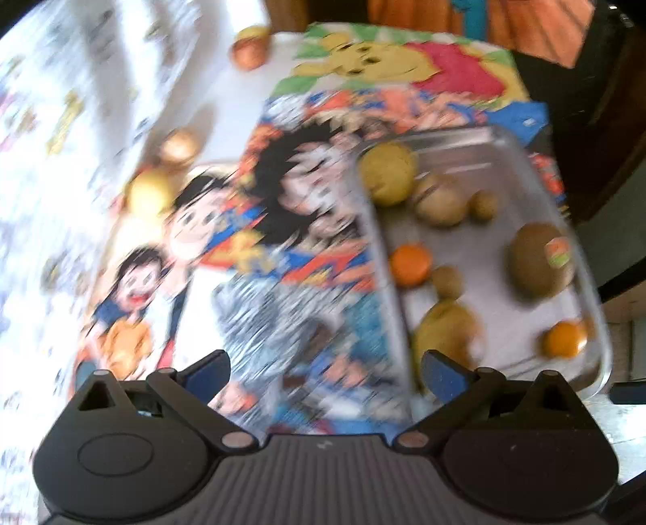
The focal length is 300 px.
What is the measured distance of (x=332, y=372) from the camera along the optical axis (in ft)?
0.734

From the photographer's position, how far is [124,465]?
4.2 centimetres

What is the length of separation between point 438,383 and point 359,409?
0.373ft

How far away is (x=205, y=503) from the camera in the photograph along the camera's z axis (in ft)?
0.126

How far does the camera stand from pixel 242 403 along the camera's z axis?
8.93 inches

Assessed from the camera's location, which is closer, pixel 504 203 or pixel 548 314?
pixel 548 314

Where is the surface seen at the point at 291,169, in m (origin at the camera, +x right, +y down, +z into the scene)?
(-0.037, -0.119, 0.308)

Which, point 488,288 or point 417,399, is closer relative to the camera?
point 417,399

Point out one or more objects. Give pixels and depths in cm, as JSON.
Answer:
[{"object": "picture cloth", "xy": [259, 250], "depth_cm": 27.7}]

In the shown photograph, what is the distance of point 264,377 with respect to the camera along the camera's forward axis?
232mm

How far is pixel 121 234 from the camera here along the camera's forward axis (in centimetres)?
30.8

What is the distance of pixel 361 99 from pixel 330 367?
0.308m

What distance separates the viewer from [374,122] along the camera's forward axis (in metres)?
0.314

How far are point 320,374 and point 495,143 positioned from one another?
306mm

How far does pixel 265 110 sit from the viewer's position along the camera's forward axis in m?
0.353

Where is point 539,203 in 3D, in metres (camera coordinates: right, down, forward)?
(0.218, -0.077, 0.240)
